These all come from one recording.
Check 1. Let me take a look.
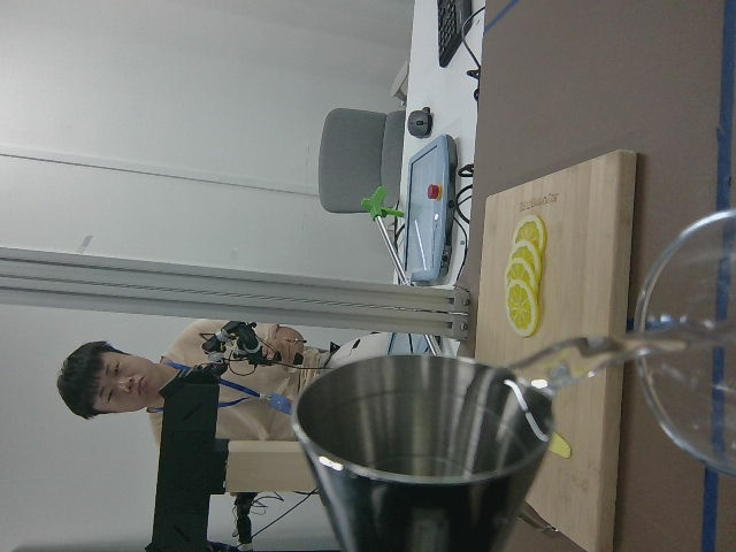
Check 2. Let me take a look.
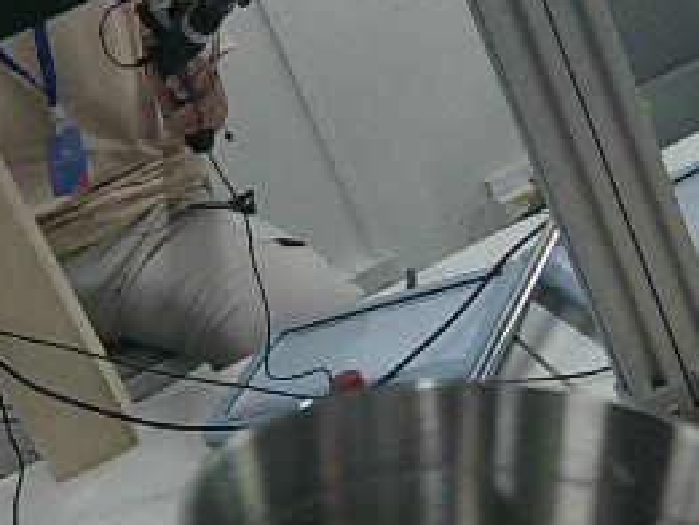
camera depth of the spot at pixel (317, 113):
262.0 cm
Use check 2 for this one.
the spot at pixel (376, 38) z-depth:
261.9 cm
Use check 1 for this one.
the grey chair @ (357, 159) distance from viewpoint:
211.1 cm
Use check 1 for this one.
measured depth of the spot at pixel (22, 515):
225.1 cm
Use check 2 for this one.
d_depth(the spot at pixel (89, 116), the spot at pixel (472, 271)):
37.3 cm
